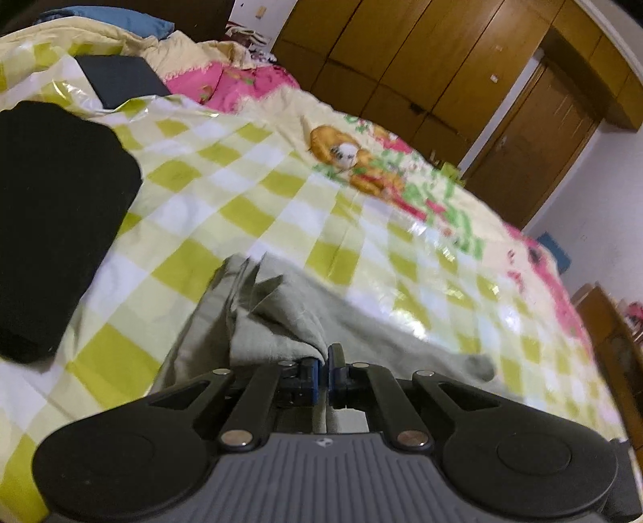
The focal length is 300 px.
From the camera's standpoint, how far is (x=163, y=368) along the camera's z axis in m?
0.180

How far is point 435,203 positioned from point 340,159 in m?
0.324

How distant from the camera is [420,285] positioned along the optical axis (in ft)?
1.428

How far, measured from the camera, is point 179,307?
0.217 meters

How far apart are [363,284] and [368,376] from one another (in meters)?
0.240

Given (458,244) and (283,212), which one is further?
(458,244)

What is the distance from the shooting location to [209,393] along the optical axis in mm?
78

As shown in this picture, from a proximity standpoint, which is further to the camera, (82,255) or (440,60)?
(440,60)

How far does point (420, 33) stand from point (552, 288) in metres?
1.874

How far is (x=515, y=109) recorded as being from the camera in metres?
2.032

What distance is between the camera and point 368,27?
1556 millimetres

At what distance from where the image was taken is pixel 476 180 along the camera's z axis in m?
2.545

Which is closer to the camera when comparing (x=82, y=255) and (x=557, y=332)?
(x=82, y=255)

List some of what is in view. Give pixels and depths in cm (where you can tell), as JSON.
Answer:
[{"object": "grey-green pants", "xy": [277, 317], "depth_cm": 16.1}, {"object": "blue pillow", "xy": [120, 20]}, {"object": "bedspread", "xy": [257, 193], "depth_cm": 38.2}]

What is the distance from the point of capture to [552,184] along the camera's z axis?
2322mm

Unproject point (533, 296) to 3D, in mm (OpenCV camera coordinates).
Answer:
(573, 50, 667)

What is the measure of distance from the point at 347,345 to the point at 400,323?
0.107 meters

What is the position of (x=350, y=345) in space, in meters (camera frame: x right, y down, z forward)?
(0.022, 0.055, 0.237)
